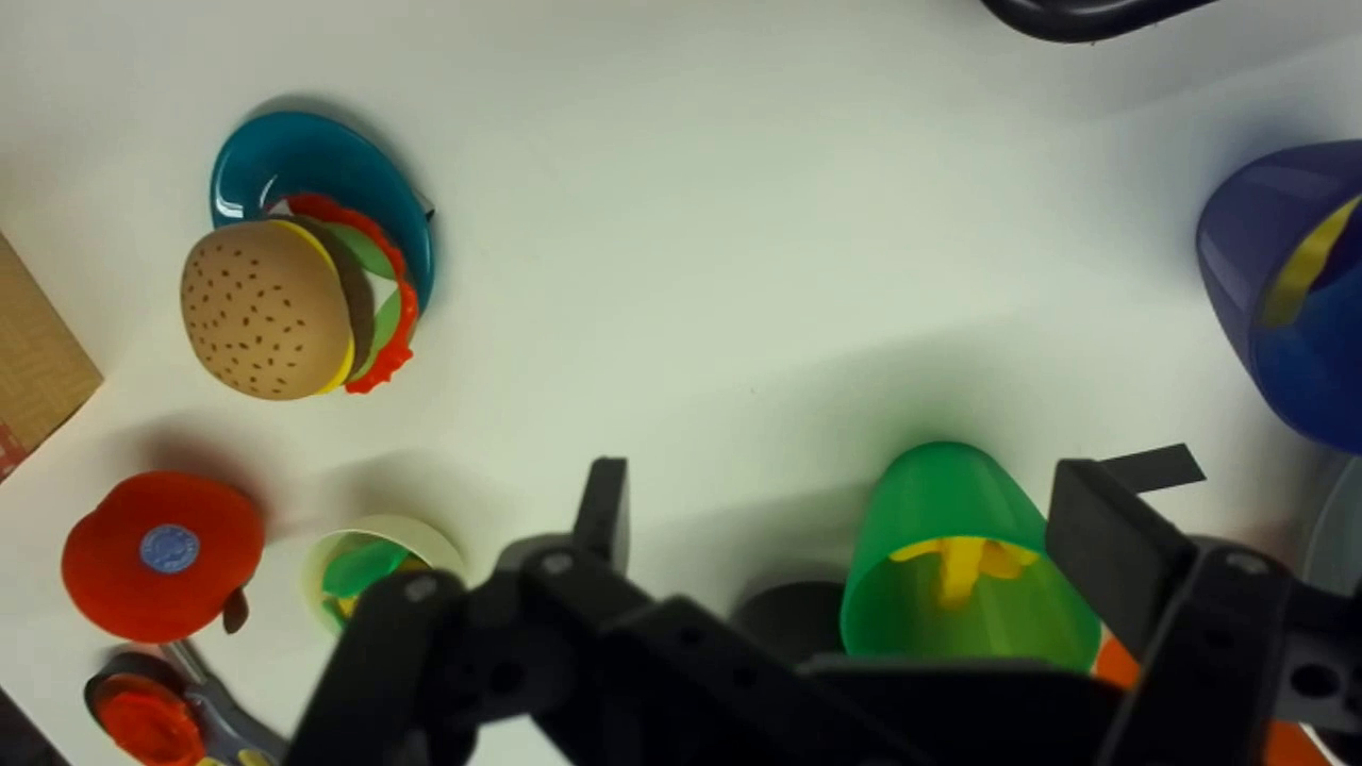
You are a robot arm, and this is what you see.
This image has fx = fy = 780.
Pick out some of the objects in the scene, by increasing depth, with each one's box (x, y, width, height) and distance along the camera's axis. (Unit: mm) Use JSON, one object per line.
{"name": "blue plastic cup", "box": [1197, 140, 165, 313], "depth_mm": 190}
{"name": "yellow plastic toy", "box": [1261, 197, 101, 131], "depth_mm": 238}
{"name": "toy hamburger", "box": [180, 194, 238, 206], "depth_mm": 265}
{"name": "green plastic cup", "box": [841, 443, 259, 229], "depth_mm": 270}
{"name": "black tape strip", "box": [1101, 444, 105, 50], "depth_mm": 289}
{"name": "yellow plastic toy", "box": [890, 537, 149, 74], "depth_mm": 290}
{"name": "teal plate", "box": [210, 112, 224, 201], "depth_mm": 305}
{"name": "black round object", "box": [730, 581, 115, 84], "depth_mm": 320}
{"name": "red round lid", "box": [62, 471, 202, 173], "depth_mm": 344}
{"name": "small white cup", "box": [301, 515, 167, 120], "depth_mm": 353}
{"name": "red round lid", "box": [94, 675, 111, 91], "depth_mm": 466}
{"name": "black round object", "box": [83, 652, 102, 77], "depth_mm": 467}

